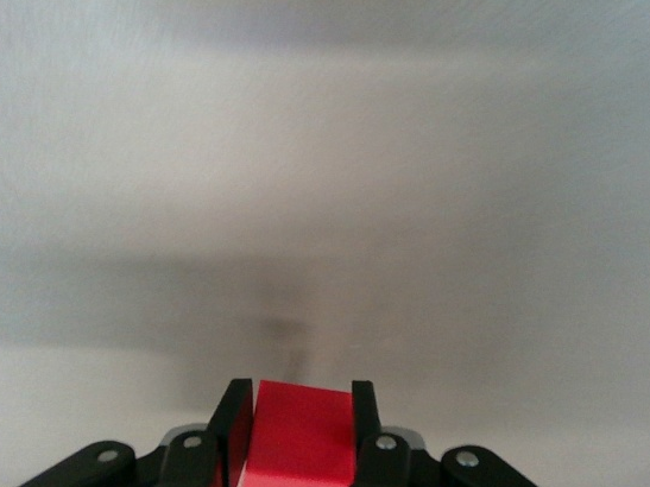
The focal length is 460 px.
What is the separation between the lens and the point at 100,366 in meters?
0.191

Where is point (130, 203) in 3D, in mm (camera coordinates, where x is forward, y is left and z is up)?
(156, 66, 13)

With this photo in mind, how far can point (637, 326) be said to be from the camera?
0.184 metres

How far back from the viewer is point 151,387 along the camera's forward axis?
196 mm

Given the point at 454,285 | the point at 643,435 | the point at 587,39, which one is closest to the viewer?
the point at 587,39

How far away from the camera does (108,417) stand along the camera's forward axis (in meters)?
0.204

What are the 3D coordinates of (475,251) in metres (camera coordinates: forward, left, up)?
(0.168, -0.055, -0.003)

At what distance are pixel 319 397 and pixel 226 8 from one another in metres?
0.119

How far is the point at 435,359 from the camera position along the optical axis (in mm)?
194

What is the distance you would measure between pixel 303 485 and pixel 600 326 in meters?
0.136

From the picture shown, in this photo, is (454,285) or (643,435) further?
(643,435)

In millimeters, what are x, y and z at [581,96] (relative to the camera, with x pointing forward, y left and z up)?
(141, -79, 45)

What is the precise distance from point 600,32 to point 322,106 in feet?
0.276

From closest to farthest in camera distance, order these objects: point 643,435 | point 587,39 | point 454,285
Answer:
point 587,39, point 454,285, point 643,435

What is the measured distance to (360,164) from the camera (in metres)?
0.152

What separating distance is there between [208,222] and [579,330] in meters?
0.153

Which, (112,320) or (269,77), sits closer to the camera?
(269,77)

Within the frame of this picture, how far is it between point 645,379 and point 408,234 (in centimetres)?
13.4

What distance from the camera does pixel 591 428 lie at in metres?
0.217

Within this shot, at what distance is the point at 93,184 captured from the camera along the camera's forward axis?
152mm

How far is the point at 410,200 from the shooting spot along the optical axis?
0.158 meters

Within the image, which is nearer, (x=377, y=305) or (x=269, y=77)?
(x=269, y=77)

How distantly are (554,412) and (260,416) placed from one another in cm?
14.7
